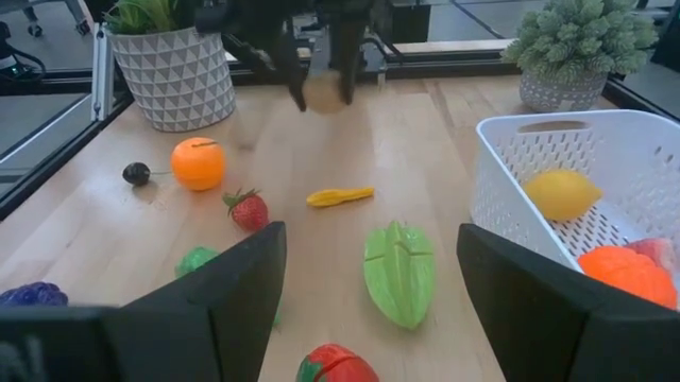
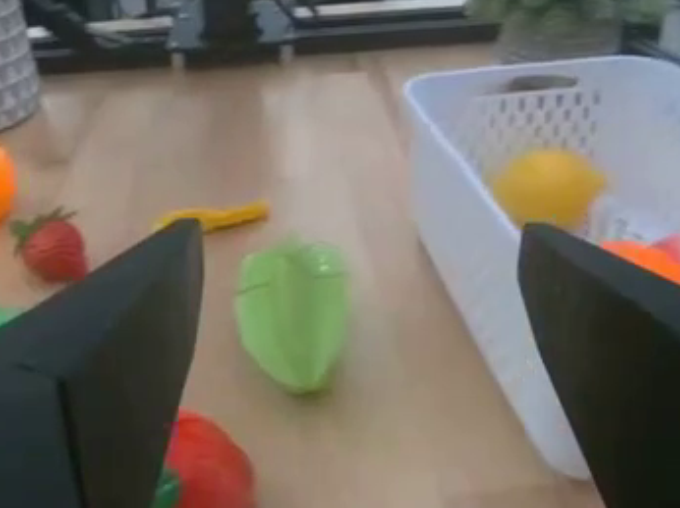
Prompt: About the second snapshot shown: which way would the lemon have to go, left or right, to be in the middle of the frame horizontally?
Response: Left

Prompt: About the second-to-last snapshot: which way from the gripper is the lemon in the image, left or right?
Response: Right

